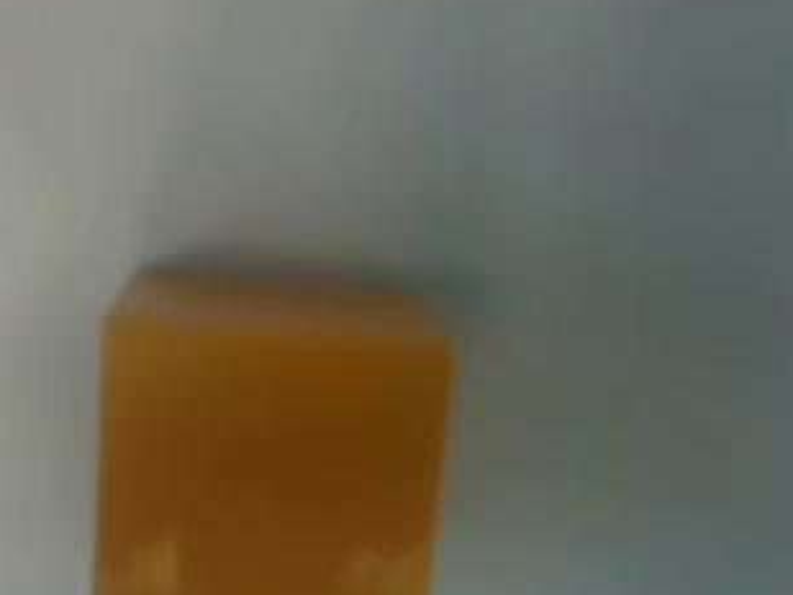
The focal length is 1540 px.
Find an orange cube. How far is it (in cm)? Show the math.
Pixel: (270, 468)
Edge pixels: (101, 456), (440, 470)
Size in pixels = sqrt((440 - 101)^2 + (470 - 456)^2) = 339 px
Physical size ≈ 3.8 cm
Distance from the camera = focal length * physical size / size in pixels = 1540 * 3.8 / 339 = 17.3 cm
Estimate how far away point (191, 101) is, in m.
0.205
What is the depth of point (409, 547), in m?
0.178
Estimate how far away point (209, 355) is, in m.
0.171
